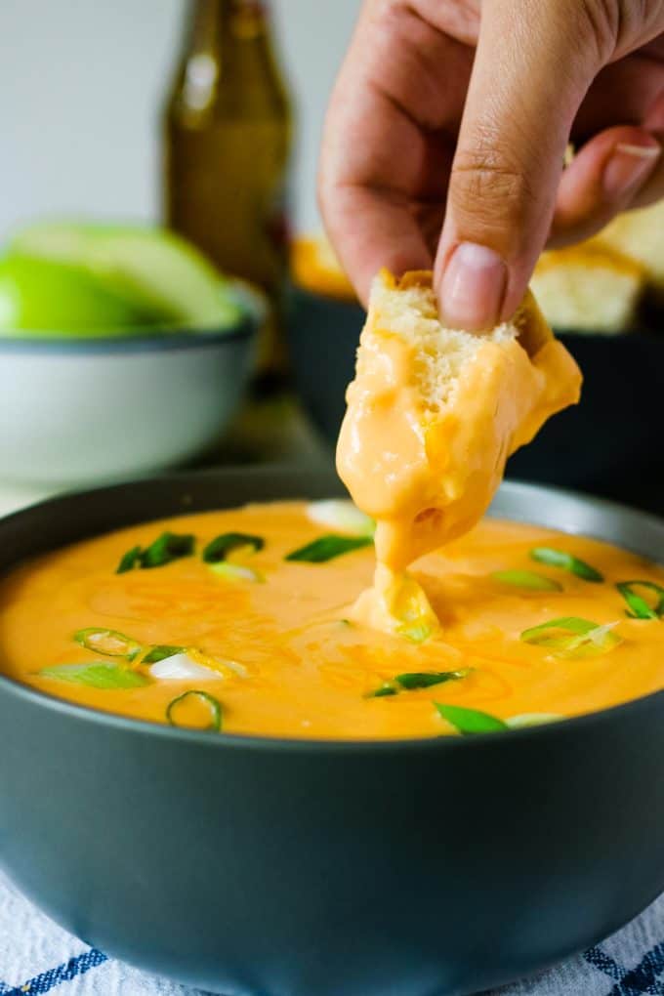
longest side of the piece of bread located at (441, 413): 54 millimeters
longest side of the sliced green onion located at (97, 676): 18 millimeters
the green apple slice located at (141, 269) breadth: 23 millimeters
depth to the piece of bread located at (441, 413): 337 millimeters
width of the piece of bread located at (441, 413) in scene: 31 millimeters
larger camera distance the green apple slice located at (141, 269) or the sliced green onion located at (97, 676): the green apple slice
